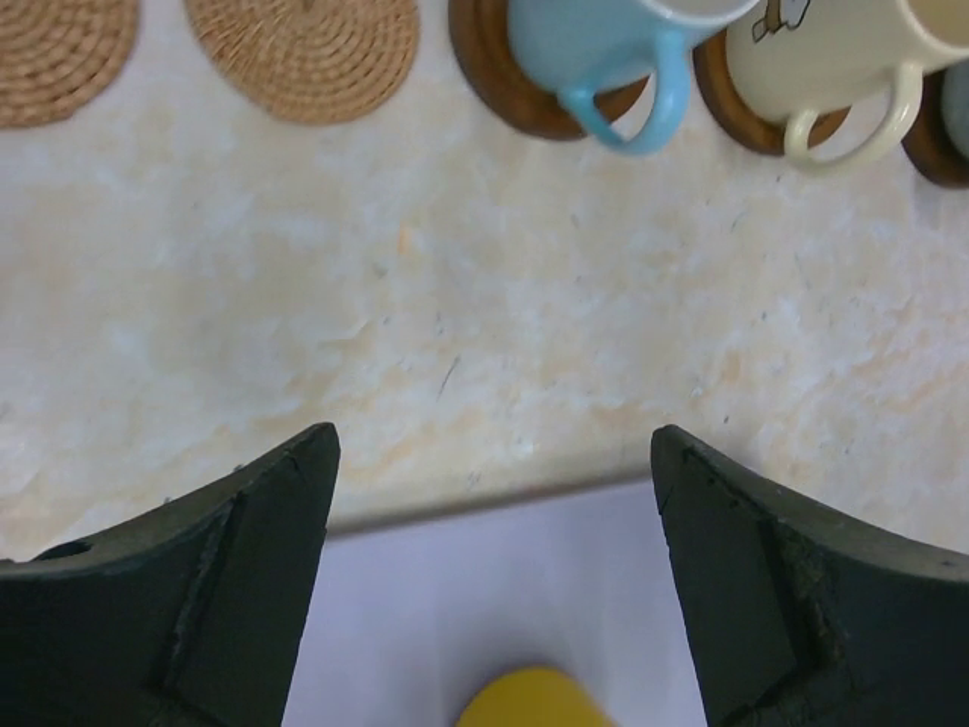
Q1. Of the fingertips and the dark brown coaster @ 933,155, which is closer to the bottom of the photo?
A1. the fingertips

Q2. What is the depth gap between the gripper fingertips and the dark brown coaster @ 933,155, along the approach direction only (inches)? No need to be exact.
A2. 10 inches

